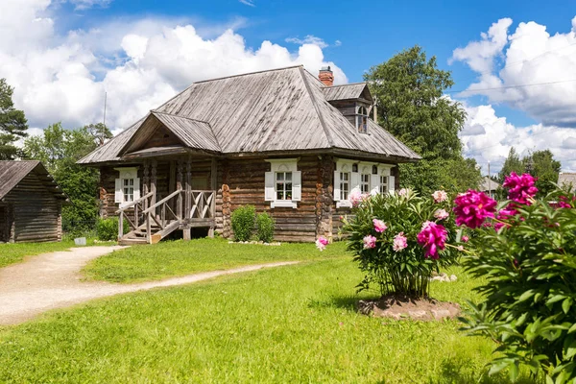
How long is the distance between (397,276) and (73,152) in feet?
171

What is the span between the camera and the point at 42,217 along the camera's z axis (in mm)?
22391

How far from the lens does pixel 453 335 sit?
18.8 ft

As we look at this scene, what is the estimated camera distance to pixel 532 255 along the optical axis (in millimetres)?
2891

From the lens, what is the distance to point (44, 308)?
7.94 m

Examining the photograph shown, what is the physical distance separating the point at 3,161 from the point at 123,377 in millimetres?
21886

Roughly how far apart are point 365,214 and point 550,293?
3.92 m

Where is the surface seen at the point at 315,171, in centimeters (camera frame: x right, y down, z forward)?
(99, -75, 1820)

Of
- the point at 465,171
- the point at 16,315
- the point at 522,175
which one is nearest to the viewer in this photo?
the point at 522,175

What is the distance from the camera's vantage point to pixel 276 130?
1928 centimetres

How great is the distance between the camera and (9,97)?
1924 inches

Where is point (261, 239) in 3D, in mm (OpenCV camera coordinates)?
(-979, 1763, 18594)

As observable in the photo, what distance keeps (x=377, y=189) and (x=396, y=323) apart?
14.5 metres

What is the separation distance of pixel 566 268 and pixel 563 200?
658mm

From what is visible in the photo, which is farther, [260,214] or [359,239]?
[260,214]

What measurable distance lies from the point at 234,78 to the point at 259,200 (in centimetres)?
820

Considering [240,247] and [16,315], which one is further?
[240,247]

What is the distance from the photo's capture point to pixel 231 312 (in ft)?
22.8

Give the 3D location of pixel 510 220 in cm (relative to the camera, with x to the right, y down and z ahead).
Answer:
(144, 18, 324)

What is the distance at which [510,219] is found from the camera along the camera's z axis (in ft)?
10.6

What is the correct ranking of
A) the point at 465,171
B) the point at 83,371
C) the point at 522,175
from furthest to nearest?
the point at 465,171
the point at 83,371
the point at 522,175

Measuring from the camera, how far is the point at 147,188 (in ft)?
66.6

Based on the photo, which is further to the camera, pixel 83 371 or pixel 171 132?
pixel 171 132
